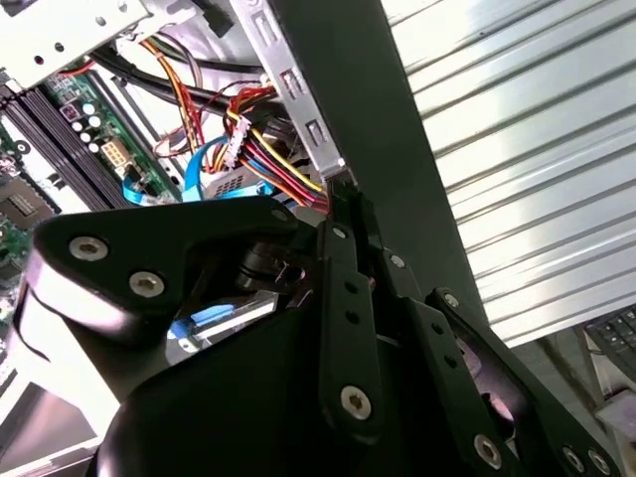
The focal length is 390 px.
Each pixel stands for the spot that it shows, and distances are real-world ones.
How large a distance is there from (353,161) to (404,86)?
36mm

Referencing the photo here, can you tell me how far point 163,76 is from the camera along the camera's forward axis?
0.297 m

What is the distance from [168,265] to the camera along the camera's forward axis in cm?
7.7

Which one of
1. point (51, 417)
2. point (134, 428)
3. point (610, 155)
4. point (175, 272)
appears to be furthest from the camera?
point (610, 155)

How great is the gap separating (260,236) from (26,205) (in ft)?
1.075

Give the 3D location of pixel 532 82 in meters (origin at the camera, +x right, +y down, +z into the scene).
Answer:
(0.181, -0.129, 0.327)

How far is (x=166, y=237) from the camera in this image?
8.4 centimetres

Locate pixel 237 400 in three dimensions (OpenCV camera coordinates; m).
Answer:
(-0.013, 0.027, 0.064)

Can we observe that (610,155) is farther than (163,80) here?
Yes

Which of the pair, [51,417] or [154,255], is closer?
[154,255]

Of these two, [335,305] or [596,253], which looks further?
[596,253]

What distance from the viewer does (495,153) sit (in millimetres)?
360

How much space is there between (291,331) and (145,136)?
288mm

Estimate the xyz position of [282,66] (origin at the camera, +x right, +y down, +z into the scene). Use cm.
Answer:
(-1.3, -6.6, 15.1)

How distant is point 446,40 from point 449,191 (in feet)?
0.445

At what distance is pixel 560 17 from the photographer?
11.86 inches

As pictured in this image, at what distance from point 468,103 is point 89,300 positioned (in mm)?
339

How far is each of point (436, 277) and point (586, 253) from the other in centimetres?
32.2

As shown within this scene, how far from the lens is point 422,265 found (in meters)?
0.201

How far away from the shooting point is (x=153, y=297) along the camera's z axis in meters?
0.069

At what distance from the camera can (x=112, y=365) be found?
0.067m

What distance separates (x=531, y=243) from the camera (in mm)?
417

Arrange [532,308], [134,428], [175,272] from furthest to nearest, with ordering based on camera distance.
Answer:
[532,308], [175,272], [134,428]
